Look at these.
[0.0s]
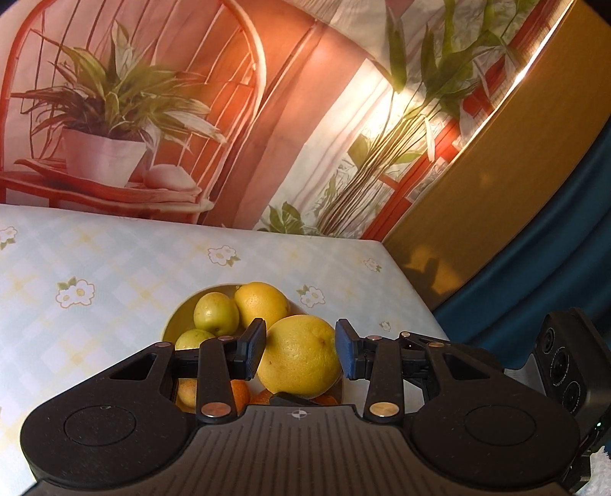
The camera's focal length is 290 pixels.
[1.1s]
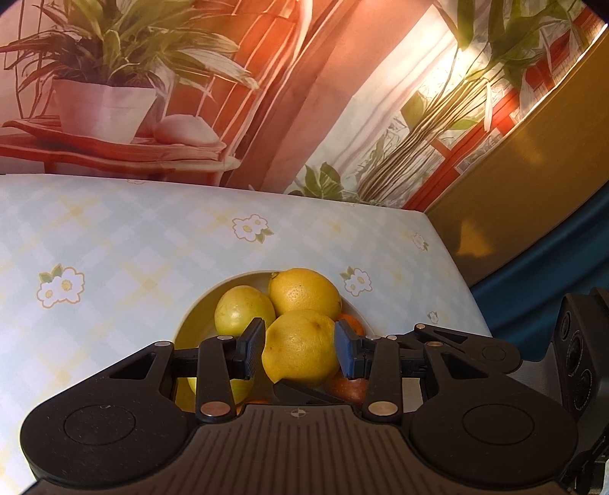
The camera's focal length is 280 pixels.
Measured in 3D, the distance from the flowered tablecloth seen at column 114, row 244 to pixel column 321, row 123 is thirty-two centimetres.
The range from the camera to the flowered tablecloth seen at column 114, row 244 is twenty-one centimetres.
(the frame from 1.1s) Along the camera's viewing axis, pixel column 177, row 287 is twenty-two centimetres out.
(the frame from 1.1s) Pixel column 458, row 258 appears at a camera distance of seventy-three centimetres.
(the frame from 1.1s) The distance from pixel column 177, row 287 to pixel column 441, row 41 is forty-four centimetres.
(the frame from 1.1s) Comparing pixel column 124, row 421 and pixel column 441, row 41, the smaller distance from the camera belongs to pixel column 124, row 421.
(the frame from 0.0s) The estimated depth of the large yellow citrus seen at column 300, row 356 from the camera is fourteen centimetres.
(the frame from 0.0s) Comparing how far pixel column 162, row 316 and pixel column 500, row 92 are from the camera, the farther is pixel column 500, row 92.
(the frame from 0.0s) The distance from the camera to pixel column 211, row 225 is fifty-two centimetres.
